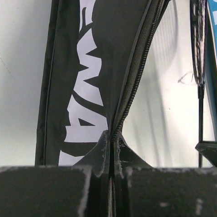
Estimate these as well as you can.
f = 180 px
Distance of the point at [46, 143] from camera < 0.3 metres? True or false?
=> True
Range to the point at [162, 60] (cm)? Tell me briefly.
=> Looking through the camera, the point at [162, 60] is about 34.3 centimetres away.
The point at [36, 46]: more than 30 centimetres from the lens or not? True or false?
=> False
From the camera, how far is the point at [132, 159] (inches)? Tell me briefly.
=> The point at [132, 159] appears at a camera distance of 3.4 inches.
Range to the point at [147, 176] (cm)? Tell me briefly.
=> In camera coordinates, the point at [147, 176] has a depth of 3.1 centimetres.
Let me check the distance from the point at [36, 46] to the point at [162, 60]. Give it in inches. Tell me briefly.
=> Measured in 3D, the distance from the point at [36, 46] to the point at [162, 60] is 9.1 inches.
